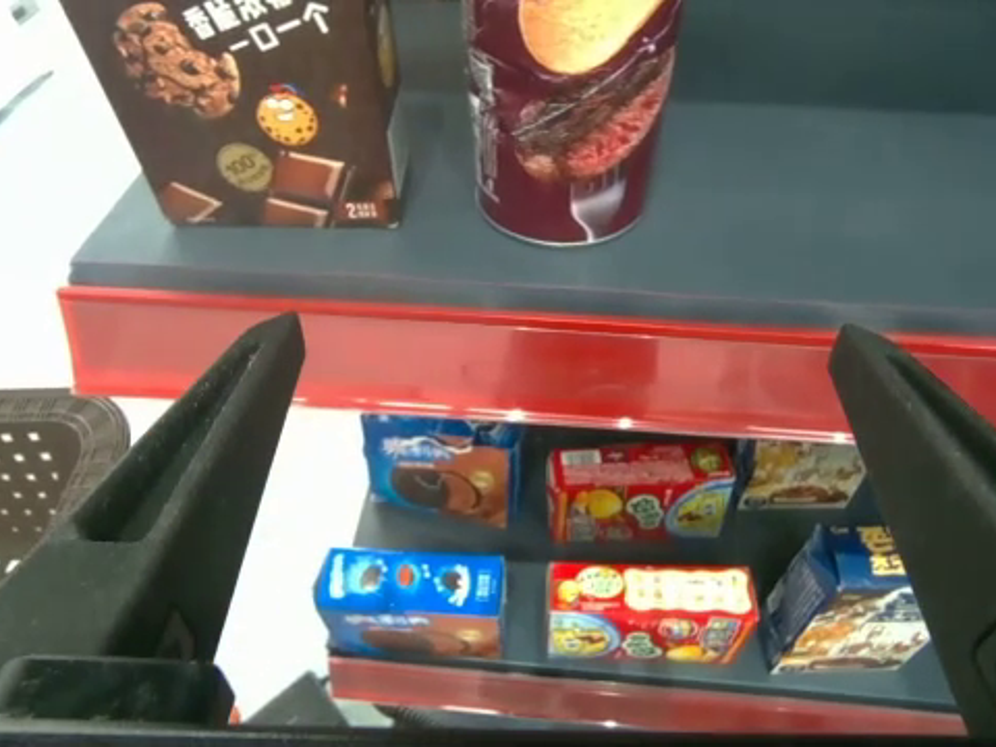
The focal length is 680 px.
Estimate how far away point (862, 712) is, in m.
0.51
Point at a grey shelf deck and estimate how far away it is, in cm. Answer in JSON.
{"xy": [916, 177], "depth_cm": 27.1}
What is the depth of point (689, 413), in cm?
23.6
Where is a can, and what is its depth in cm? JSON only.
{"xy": [569, 59], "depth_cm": 19.6}
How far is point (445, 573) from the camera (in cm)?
48.6
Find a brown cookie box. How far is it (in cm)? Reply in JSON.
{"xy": [247, 81], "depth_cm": 21.0}
